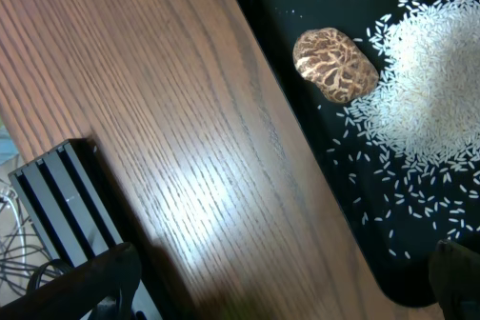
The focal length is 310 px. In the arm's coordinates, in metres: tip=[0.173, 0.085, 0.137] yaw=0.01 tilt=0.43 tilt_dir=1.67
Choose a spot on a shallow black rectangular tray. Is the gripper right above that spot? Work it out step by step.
Shallow black rectangular tray: pixel (284, 9)
Where the gripper would land: (292, 185)
Gap right in the image ≈ -0.008 m
Gap up in the image ≈ 0.137 m
Image right, in the arm's axes = (cos(yaw), sin(yaw)) = (cos(0.01), sin(0.01)) = (1.000, 0.010)
Image up, in the arm's axes = (-sin(yaw), cos(yaw)) = (-0.010, 1.000)
Move = gap right × image right + gap up × image up = -0.008 × (1.000, 0.010) + 0.137 × (-0.010, 1.000) = (-0.009, 0.137) m
Goal = tip + move = (0.173, 0.085) + (-0.009, 0.137) = (0.164, 0.222) m
Length of the move = √((-0.009)² + 0.137²) = 0.137 m
Lined up (within 0.02 m)? 0.137 ≥ 0.02, so no
